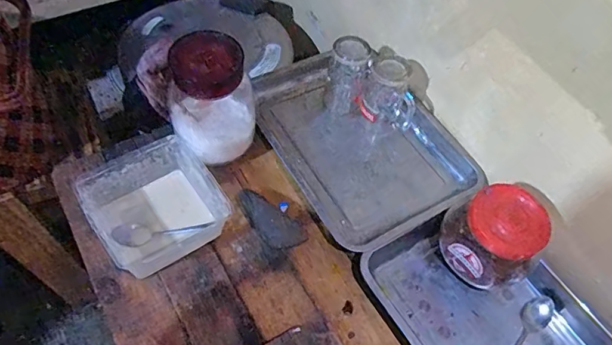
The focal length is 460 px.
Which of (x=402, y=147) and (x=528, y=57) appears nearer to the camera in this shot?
(x=528, y=57)

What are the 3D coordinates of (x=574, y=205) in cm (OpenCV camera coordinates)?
(36.4, 4.5, 62.2)

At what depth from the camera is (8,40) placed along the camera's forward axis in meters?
0.799

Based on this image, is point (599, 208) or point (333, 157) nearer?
point (599, 208)

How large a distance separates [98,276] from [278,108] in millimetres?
408

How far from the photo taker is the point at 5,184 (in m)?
0.864

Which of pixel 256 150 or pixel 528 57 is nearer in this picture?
pixel 528 57

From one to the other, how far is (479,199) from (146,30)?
832mm

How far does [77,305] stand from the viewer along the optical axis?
4.308 feet

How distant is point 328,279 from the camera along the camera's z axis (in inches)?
26.45

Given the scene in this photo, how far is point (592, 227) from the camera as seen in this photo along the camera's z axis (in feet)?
2.017

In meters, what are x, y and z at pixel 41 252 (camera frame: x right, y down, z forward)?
(-0.602, 0.181, 1.045)

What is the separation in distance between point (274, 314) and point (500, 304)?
1.085ft

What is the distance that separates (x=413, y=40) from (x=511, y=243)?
39.5 centimetres

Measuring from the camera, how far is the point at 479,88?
70.8 centimetres

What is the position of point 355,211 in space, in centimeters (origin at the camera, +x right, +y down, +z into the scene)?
(7.9, 6.3, 73.4)

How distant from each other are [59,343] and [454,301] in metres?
1.151

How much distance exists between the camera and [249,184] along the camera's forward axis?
74.4cm

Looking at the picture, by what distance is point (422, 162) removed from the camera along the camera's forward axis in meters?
0.813

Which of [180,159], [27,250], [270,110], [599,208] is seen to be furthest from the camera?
[27,250]

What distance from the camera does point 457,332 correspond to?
0.648 metres

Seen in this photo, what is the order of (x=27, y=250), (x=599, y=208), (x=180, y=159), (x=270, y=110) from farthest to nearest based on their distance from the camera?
1. (x=27, y=250)
2. (x=270, y=110)
3. (x=180, y=159)
4. (x=599, y=208)

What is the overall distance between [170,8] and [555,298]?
94.4cm
